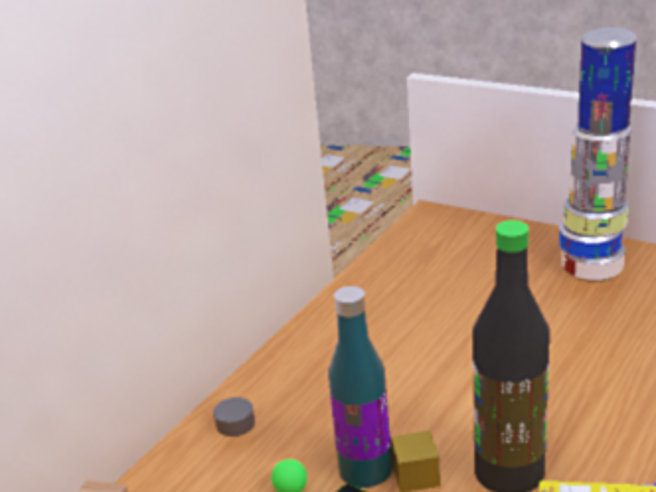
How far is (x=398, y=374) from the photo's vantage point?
125.3 cm

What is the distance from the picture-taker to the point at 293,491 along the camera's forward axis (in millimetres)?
1059

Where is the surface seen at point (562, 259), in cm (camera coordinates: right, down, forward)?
(34.0, 2.1, 145.9)

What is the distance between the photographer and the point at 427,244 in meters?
1.53

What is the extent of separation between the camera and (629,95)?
1283 mm

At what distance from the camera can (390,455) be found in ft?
3.55

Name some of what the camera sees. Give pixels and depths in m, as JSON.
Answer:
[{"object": "cube", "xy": [415, 461], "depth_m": 1.047}, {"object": "ball", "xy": [289, 477], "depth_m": 1.055}, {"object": "bottle", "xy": [510, 374], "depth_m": 0.971}]

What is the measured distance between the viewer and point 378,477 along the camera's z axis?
1.07 m

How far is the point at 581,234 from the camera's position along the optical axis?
1.37 meters

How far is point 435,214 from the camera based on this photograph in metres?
1.62
